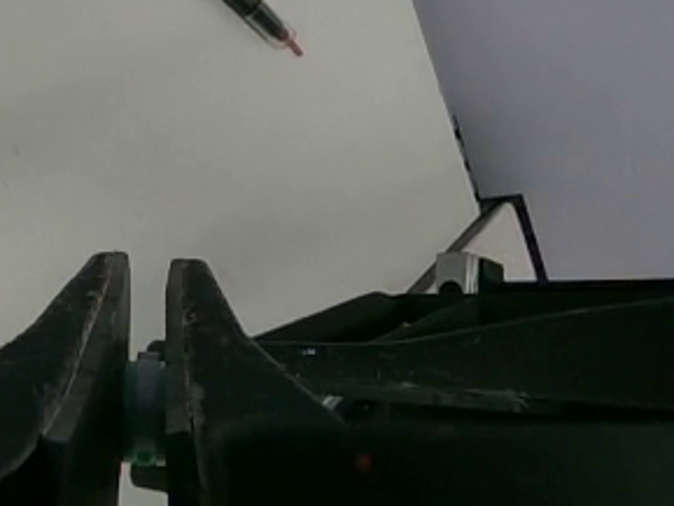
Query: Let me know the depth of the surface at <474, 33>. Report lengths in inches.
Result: 31 in.
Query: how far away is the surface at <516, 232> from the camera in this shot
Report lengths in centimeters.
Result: 83 cm.
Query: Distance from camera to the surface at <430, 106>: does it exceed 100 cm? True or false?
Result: False.
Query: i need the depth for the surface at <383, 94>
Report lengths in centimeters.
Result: 68 cm.
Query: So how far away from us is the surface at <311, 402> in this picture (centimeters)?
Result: 9 cm.
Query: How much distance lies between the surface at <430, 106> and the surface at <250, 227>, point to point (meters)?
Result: 0.24 m.
